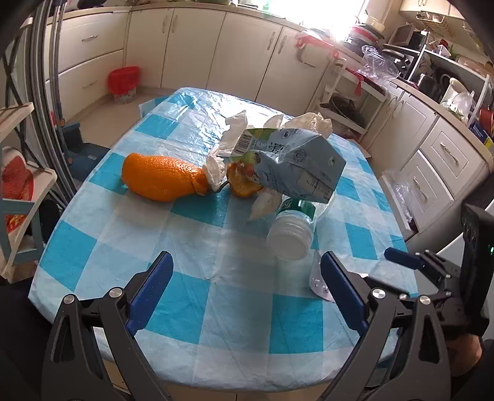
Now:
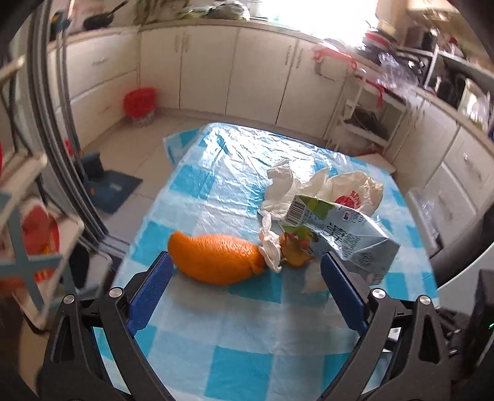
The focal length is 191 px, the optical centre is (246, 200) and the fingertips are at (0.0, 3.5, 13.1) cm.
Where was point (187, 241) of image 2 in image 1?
[138, 158]
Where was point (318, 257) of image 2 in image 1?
[263, 182]
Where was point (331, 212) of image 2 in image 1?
[273, 134]
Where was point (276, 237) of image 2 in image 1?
[221, 160]
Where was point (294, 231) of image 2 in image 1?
[240, 159]
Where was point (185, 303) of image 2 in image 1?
[128, 217]
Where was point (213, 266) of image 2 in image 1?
[156, 180]
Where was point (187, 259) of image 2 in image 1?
[135, 173]
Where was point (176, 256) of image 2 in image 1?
[127, 173]
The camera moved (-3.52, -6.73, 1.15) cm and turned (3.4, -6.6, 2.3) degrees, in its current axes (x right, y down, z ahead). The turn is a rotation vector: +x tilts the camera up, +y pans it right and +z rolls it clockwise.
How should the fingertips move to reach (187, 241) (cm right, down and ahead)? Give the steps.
Same point in image 1: (138, 158)
Lens distortion: too large to triangulate
Depth by eye ≈ 17.2 cm
Right of the camera ≈ -5.5 cm
Down from the camera ≈ 3.8 cm
Offset = (right, down, depth) - fingertips = (-5.5, 3.8, 17.2) - (0.0, 3.5, 13.1) = (-5.5, 0.3, 4.1) cm
Between the fingers? no
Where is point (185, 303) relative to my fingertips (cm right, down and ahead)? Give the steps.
Same point in image 1: (128, 217)
Lens distortion: too large to triangulate
Depth by eye ≈ 15.6 cm
Right of the camera ≈ -5.7 cm
Down from the camera ≈ 9.7 cm
Offset = (right, down, depth) - fingertips = (-5.7, 9.7, 15.6) - (0.0, 3.5, 13.1) = (-5.7, 6.2, 2.5) cm
Between the fingers? no
